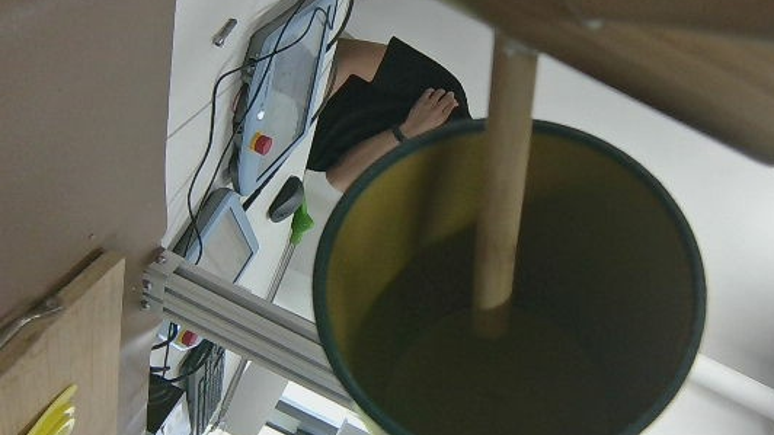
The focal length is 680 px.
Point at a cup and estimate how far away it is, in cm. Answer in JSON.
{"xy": [499, 432], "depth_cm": 16.9}
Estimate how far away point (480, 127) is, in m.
0.151
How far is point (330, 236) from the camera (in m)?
0.139
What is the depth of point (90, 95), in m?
0.430
